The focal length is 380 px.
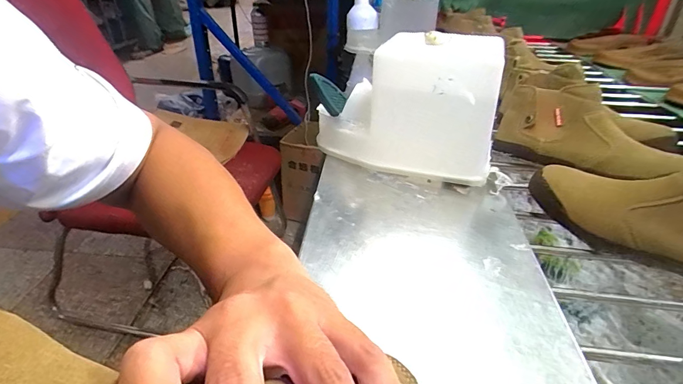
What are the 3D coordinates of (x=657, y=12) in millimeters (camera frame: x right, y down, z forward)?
(1331, -755, 1621)

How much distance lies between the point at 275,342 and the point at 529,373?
21.0 cm

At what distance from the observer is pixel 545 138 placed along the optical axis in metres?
0.595

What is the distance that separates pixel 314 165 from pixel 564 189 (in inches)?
41.81

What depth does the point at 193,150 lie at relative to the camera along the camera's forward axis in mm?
361

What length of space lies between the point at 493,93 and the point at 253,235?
12.03 inches

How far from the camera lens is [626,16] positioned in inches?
58.98

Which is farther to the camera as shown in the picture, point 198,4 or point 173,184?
point 198,4

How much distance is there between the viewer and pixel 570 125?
22.35 inches

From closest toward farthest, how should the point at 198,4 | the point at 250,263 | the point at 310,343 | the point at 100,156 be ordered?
1. the point at 310,343
2. the point at 250,263
3. the point at 100,156
4. the point at 198,4

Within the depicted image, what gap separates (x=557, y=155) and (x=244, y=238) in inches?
19.99

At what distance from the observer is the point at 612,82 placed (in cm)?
105.7

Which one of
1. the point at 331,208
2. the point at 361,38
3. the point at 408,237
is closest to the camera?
the point at 408,237

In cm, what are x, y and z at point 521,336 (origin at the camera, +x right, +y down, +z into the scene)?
(14.5, 11.7, 31.0)

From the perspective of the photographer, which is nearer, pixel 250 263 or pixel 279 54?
pixel 250 263

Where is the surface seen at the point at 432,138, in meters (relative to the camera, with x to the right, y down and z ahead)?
(0.115, -0.068, 0.490)

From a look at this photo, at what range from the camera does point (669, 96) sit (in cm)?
89.5

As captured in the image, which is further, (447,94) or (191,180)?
(447,94)

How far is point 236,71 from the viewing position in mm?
2208

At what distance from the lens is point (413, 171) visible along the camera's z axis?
516mm

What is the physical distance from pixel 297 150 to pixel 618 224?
46.29 inches

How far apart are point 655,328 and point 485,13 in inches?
39.08

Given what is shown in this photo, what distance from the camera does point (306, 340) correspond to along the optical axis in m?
0.171
